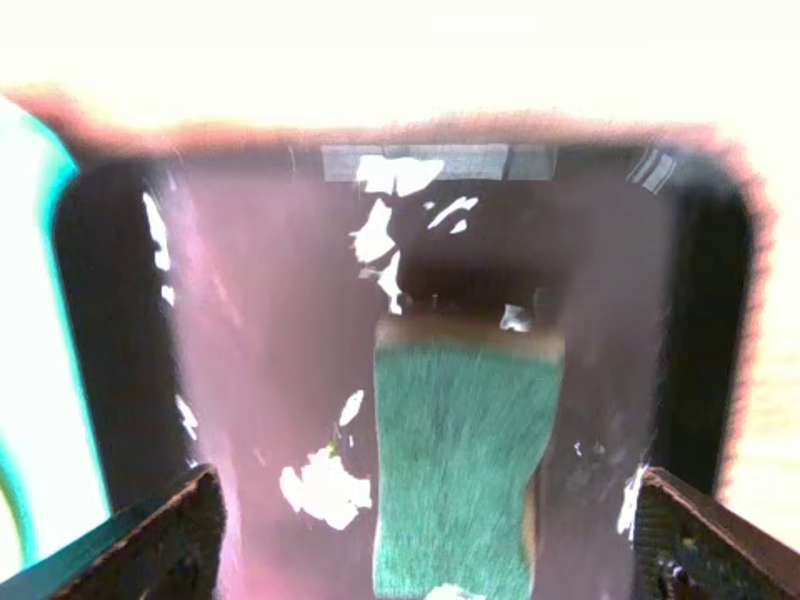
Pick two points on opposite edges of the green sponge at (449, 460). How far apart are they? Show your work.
Physical size: about 4.9 cm
Edges: (380, 458), (537, 463)
Size in the image = sqrt((537 - 380)^2 + (463 - 458)^2) = 157 px
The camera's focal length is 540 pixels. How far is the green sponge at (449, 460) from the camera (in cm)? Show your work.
Distance from the camera = focal length * physical size / size in the image = 540 * 4.9 / 157 = 16.9 cm
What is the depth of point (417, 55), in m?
0.16
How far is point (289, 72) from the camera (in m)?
0.17
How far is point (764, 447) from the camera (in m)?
0.19
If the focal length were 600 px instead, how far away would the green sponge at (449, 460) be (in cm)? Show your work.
Distance from the camera = focal length * physical size / size in the image = 600 * 4.9 / 157 = 18.7 cm
